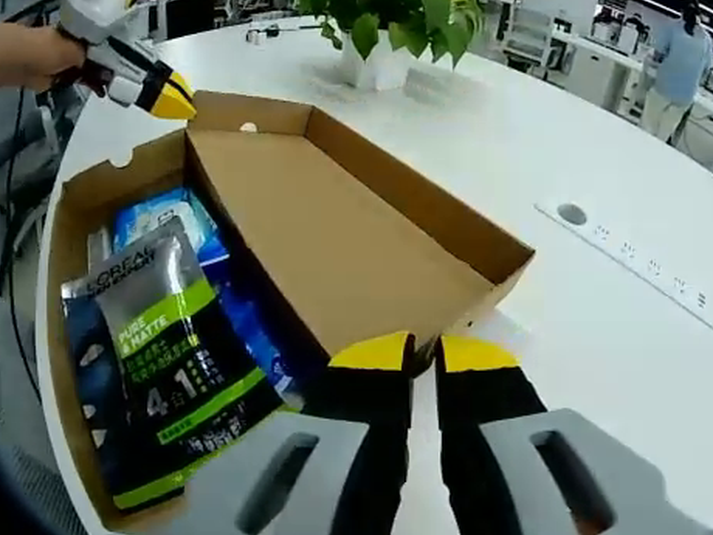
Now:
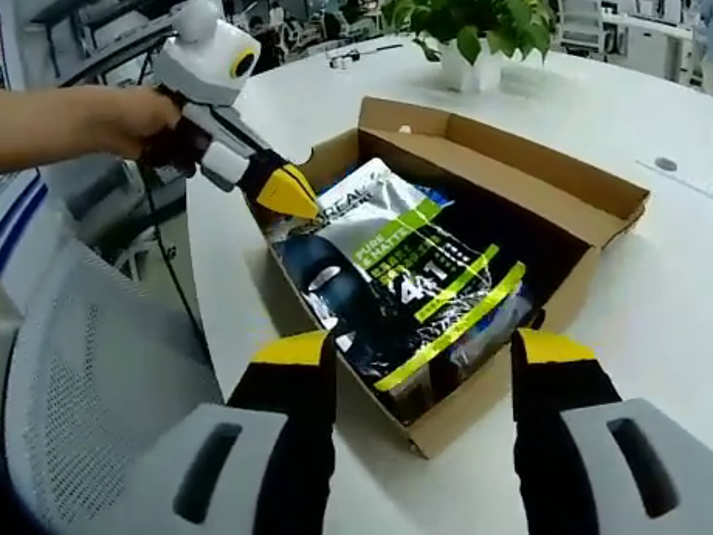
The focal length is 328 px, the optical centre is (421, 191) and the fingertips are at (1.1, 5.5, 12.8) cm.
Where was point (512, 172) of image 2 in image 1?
[365, 195]
